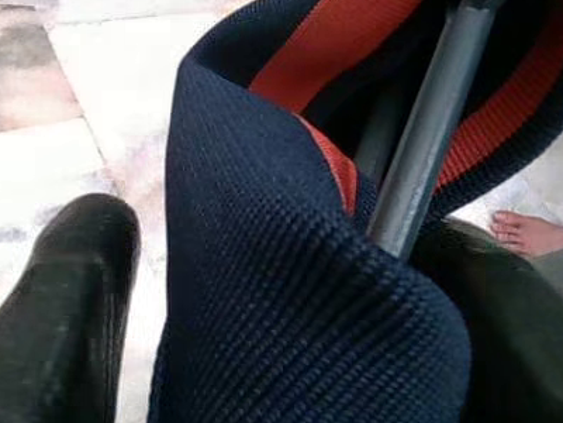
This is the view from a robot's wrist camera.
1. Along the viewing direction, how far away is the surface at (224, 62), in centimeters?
9.9 cm
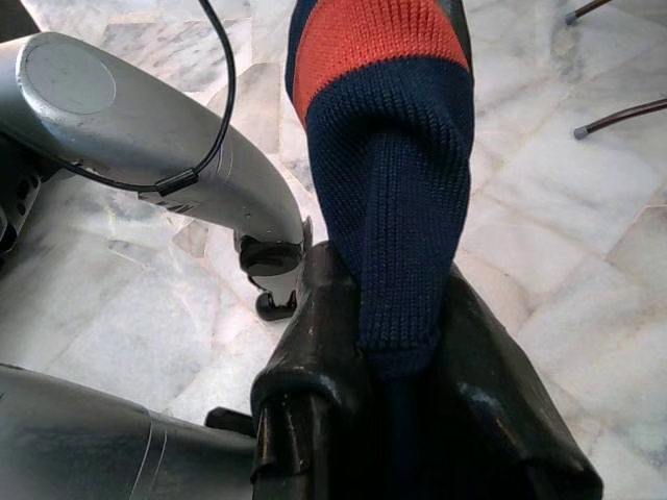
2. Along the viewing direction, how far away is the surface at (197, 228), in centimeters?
97.2 cm
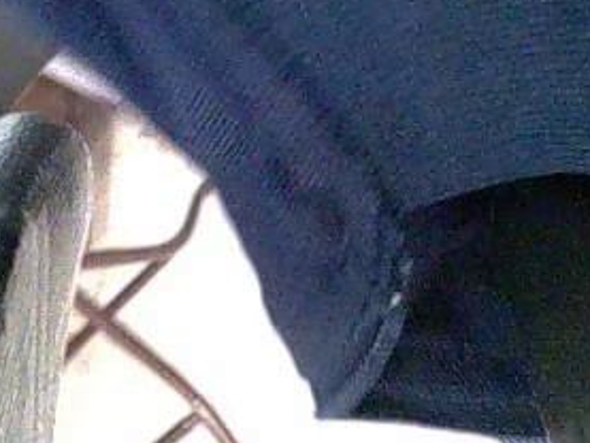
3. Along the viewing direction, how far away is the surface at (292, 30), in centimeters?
8.0 cm
